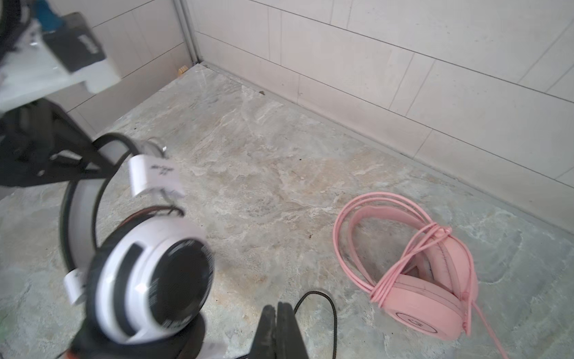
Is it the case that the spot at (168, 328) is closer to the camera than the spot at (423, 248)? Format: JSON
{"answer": true}
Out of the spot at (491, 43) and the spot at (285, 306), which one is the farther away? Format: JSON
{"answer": "spot at (491, 43)"}
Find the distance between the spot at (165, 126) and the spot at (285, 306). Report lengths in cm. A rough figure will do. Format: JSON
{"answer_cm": 63}
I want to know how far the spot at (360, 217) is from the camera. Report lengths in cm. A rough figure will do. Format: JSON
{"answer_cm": 44}
